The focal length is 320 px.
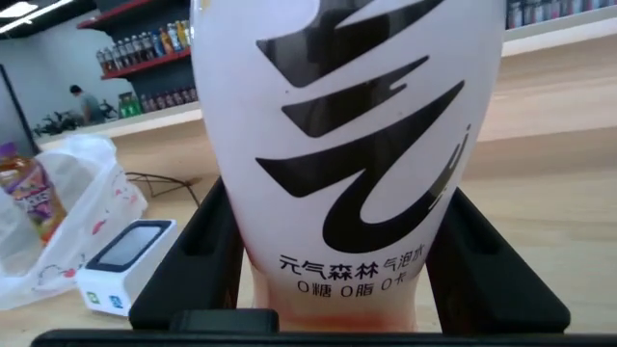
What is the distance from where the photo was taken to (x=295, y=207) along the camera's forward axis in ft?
0.238

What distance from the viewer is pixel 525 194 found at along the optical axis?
1.346ft

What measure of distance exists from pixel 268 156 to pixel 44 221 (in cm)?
69.6

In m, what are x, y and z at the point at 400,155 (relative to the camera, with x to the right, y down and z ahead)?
(0.020, -0.004, 0.066)

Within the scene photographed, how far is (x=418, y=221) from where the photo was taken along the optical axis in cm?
7.8

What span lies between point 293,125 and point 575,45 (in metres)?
0.576

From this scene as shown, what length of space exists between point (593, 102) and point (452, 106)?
1.942ft

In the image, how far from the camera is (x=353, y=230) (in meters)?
0.075

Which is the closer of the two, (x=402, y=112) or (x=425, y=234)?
(x=402, y=112)

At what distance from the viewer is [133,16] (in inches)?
86.11

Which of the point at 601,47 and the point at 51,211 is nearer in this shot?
the point at 601,47

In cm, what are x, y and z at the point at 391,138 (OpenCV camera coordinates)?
(1.7, -0.7, 6.4)

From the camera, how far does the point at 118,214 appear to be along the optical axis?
0.536 metres

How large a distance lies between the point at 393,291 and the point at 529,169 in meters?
0.470

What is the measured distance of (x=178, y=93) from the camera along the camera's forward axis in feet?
7.497

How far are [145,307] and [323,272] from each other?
0.137ft

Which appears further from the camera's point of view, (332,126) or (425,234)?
(425,234)

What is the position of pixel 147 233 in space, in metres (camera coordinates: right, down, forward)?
(-0.221, 0.084, 0.438)

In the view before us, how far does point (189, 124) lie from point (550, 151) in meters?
0.719

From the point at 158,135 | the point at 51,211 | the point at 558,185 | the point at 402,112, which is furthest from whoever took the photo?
the point at 158,135

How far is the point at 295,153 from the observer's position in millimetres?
65

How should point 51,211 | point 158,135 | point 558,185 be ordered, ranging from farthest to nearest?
point 158,135
point 51,211
point 558,185

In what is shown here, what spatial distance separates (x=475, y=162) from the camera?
1.651 ft
